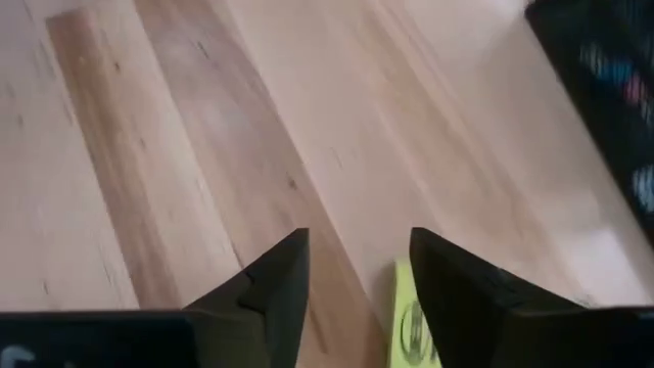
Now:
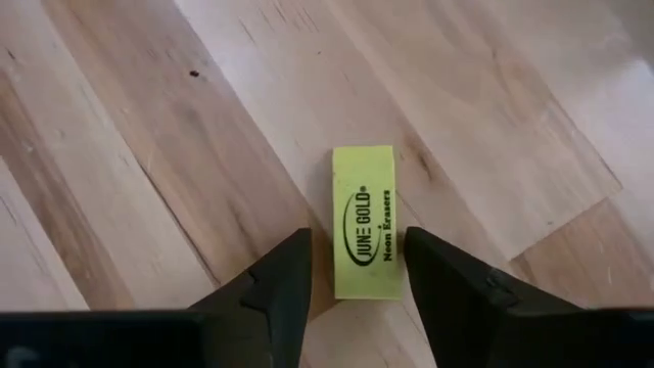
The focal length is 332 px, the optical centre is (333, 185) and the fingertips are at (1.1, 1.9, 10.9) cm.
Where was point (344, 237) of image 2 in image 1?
[401, 340]
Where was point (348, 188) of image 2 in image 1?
[407, 299]
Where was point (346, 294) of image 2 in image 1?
out of view
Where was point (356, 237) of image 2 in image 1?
[409, 341]
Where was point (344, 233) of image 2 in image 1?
[401, 336]
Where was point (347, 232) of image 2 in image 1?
[404, 336]
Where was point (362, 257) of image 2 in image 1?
[413, 357]
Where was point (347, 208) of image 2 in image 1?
[405, 315]
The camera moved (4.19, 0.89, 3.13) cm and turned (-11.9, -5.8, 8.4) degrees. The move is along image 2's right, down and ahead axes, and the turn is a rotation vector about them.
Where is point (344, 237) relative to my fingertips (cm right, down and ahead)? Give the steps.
In image 1: (401, 340)
Lens distortion: small
With the camera's turn undone = (401, 340) rotated by (11.9, 5.8, -8.4) degrees = (447, 252)
Shift in x = 447 - 344 = 103 px
Pixels from centre = 447 - 333 = 114 px
Depth = (focal length × move right - pixels from centre × move ahead) / shift = (332 × 4.19 - 114 × 3.13) / 103 = (1391.08 - 356.82) / 103 = 1034.26 / 103 = 10.0 cm
Right of the camera = (x - centre x) × depth / focal length = (344 - 333) × 10.0 / 332 = 0.3 cm
Down from the camera = (y - centre y) × depth / focal length = (237 - 185) × 10.0 / 332 = 1.6 cm
Offset = (right, down, depth) - fingertips = (0.3, 1.6, 10.0) - (1.1, 1.9, 10.9) = (-0.8, -0.3, -0.9) cm
Between the fingers? yes
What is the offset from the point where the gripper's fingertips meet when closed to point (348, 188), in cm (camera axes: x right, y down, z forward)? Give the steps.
In image 1: (407, 299)
Lens distortion: small
With the camera's turn undone = (407, 299) rotated by (11.9, 5.8, -8.4) degrees = (450, 214)
Shift in x = 450 - 348 = 102 px
Pixels from centre = 450 - 333 = 117 px
Depth = (focal length × move right - pixels from centre × move ahead) / shift = (332 × 4.19 - 117 × 3.13) / 102 = (1391.08 - 366.21) / 102 = 1024.87 / 102 = 10.0 cm
Right of the camera = (x - centre x) × depth / focal length = (348 - 333) × 10.0 / 332 = 0.5 cm
Down from the camera = (y - centre y) × depth / focal length = (188 - 185) × 10.0 / 332 = 0.1 cm
Offset = (right, down, depth) - fingertips = (0.5, 0.1, 10.0) - (1.1, 1.9, 10.9) = (-0.6, -1.8, -0.9) cm
Between the fingers? no
